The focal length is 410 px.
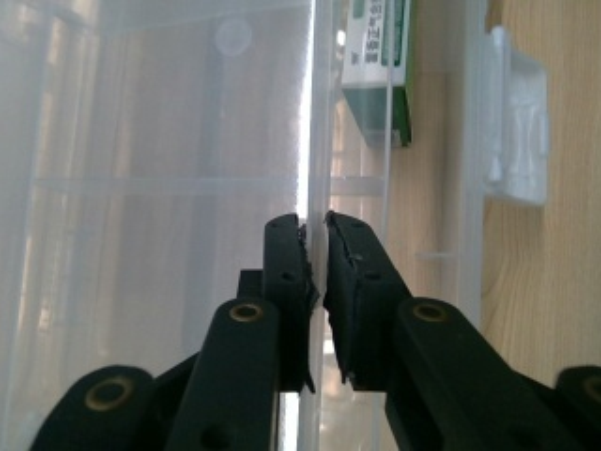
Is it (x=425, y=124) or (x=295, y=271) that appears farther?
(x=425, y=124)

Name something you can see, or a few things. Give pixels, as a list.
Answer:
- thin clear wall (314, 141)

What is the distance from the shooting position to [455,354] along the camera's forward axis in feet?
0.208

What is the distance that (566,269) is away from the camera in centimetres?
23.9

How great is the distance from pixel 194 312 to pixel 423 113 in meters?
0.186

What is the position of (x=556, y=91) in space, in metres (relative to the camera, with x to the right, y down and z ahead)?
(0.150, -0.079, 0.248)

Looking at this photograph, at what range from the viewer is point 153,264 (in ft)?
0.691

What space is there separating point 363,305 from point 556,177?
21.7cm

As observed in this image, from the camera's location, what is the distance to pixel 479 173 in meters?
0.164

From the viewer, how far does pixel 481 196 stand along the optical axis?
0.549 ft

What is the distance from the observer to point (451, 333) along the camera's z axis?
68mm

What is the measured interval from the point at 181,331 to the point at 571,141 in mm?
242

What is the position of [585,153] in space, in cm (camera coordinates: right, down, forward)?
(16.1, -4.1, 24.2)

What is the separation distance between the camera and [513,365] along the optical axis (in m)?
0.241

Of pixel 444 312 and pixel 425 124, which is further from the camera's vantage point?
pixel 425 124

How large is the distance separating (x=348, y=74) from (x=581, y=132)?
0.153m

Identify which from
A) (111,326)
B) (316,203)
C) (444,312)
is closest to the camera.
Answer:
(444,312)

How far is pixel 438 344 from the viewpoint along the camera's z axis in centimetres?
6.5
